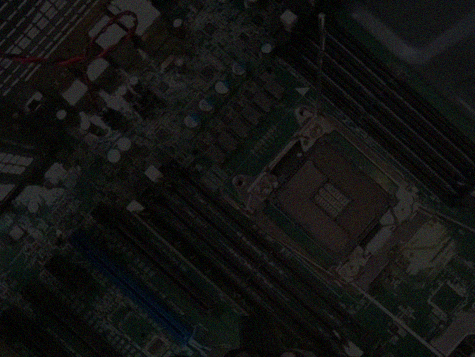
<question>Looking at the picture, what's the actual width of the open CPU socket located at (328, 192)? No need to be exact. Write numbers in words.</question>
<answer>Two inches</answer>
